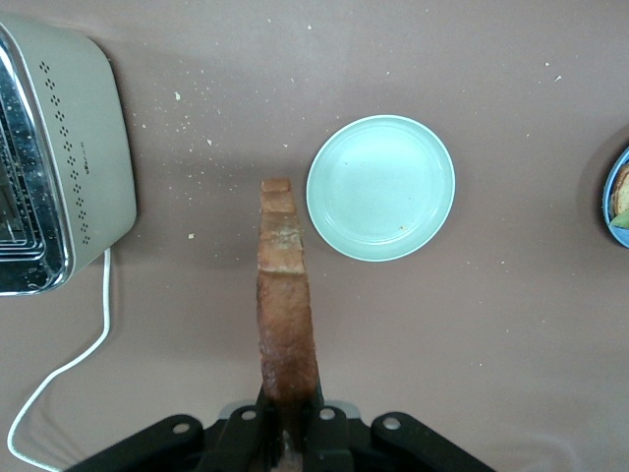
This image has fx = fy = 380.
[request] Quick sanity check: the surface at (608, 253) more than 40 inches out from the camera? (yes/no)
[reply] no
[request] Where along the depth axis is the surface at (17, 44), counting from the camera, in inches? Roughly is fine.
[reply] 12 inches
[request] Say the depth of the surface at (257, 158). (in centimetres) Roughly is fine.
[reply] 50 centimetres
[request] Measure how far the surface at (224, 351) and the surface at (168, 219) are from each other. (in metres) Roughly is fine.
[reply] 0.23 metres
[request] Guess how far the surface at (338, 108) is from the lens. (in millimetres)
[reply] 484 millimetres
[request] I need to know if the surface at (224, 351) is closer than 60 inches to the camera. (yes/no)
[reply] yes
